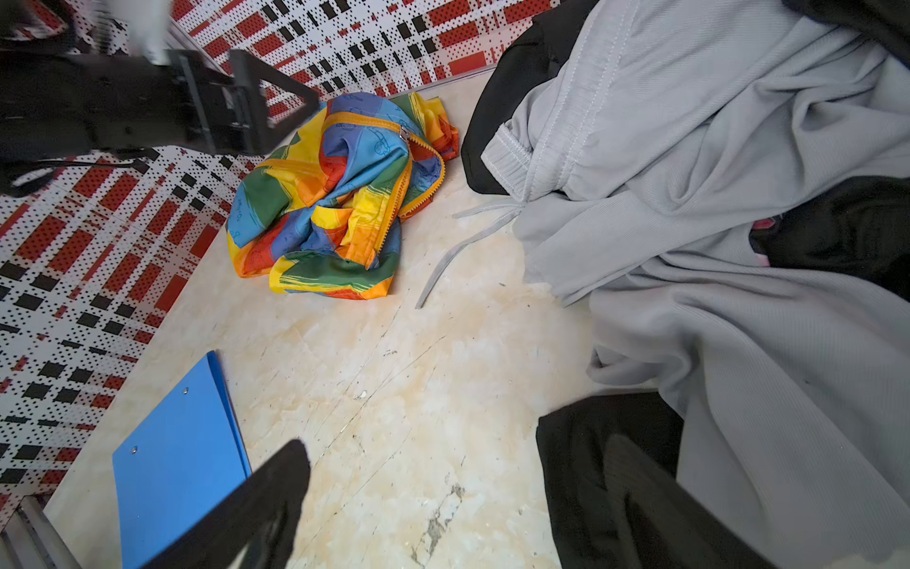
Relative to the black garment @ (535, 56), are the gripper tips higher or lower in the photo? The gripper tips are lower in the photo.
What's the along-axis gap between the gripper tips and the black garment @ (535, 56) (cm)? 34.1 cm from the fingertips.
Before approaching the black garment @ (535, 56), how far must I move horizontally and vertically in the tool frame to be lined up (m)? Shift 0.084 m right and 0.132 m up.
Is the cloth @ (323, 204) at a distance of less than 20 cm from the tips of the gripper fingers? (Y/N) N
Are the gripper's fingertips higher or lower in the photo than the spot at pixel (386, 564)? The gripper's fingertips are higher in the photo.
